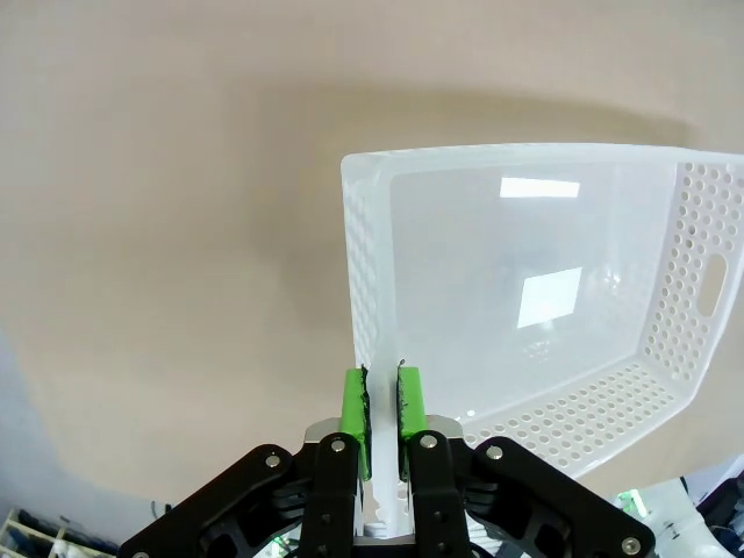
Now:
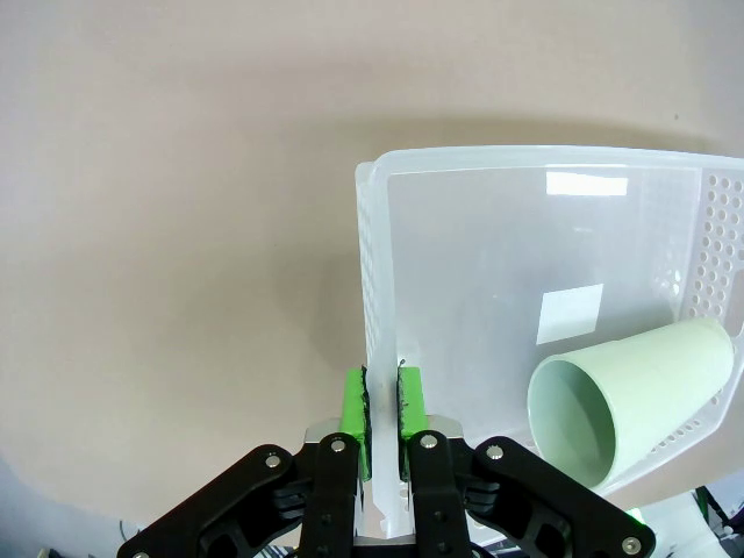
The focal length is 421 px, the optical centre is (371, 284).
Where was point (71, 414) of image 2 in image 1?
[177, 406]
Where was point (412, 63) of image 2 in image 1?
[611, 121]
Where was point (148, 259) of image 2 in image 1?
[337, 255]
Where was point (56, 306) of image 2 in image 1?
[193, 293]
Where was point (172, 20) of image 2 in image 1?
[414, 14]
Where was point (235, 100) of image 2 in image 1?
[469, 117]
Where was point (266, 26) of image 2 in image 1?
[509, 54]
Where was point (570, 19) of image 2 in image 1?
[709, 106]
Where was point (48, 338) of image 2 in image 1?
[169, 327]
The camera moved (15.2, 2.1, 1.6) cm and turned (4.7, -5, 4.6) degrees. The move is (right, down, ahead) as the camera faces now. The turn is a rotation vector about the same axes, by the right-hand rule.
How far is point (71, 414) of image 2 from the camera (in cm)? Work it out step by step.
Match in image 1: (177, 406)
Lens distortion: too large to triangulate
Depth ≈ 30.8 cm
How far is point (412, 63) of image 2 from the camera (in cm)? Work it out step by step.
Match in image 1: (611, 121)
Lens distortion: too large to triangulate
Depth ≈ 21.7 cm
